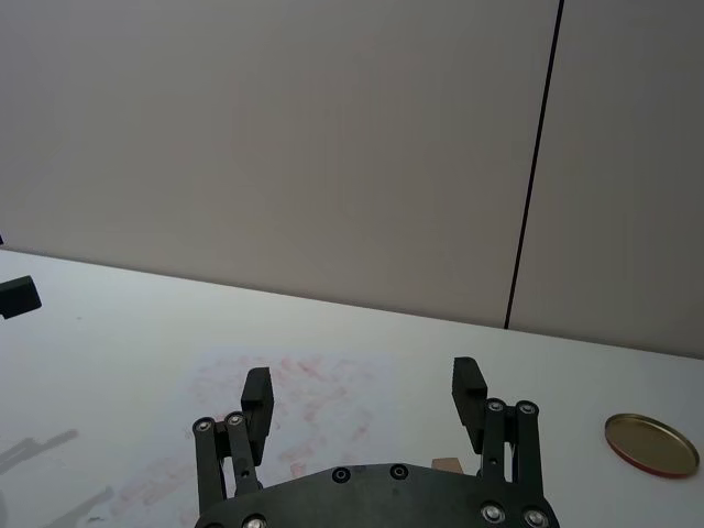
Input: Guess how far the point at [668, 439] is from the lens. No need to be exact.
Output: The camera is 37 cm from the point at [668, 439].
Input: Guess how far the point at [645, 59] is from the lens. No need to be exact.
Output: The camera is 41 cm from the point at [645, 59].
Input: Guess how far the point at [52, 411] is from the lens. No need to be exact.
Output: The camera is 37 cm from the point at [52, 411].
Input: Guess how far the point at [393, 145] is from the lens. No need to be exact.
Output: The camera is 51 cm from the point at [393, 145].
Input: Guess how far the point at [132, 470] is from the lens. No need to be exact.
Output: The camera is 32 cm from the point at [132, 470].
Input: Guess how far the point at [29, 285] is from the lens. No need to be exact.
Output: The camera is 25 cm from the point at [29, 285].
